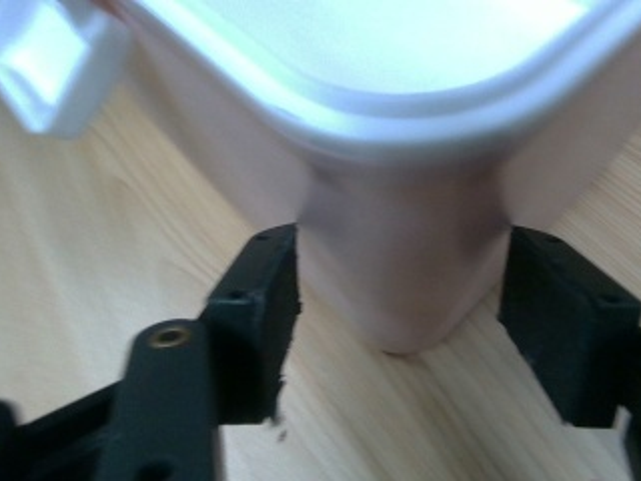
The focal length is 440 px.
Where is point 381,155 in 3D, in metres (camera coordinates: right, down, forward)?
(0.010, -0.014, 0.069)

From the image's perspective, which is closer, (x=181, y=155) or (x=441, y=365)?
(x=441, y=365)

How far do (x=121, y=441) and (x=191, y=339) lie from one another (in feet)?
0.06

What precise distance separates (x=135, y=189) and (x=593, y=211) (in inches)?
8.58

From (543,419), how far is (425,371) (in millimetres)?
44

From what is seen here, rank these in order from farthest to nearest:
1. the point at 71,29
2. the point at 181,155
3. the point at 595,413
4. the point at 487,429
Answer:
the point at 181,155
the point at 487,429
the point at 71,29
the point at 595,413

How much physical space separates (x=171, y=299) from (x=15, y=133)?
154 mm

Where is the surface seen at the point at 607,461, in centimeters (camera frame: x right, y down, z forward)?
(9.7, 7.5, 13.7)

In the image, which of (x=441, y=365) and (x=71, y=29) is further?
(x=441, y=365)

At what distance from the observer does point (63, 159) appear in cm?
24.6

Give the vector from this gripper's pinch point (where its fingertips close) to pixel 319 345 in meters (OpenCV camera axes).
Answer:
(-0.019, 0.035, 0.063)

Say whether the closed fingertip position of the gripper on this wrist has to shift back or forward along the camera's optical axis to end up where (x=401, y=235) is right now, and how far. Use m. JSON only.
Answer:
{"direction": "back", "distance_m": 0.021}

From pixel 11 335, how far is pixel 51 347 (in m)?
0.02

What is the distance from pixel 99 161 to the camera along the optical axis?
0.791ft

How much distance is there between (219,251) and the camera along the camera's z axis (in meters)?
0.20

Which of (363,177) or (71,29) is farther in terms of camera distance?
(71,29)

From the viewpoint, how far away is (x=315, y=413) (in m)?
0.16

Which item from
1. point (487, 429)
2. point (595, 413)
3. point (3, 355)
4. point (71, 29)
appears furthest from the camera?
point (3, 355)

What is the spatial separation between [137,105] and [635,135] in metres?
0.26

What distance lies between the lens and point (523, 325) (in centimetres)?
8.9

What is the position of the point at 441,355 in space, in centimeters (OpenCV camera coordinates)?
(4.6, 4.4, 16.3)

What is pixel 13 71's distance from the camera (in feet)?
0.40

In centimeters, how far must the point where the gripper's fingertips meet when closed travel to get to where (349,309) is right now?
4.5

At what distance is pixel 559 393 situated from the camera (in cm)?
7.6

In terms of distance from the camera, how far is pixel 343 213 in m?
0.09

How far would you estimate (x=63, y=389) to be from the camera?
0.18m

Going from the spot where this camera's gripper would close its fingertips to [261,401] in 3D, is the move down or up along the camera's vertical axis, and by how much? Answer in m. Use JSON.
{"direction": "down", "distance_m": 0.022}
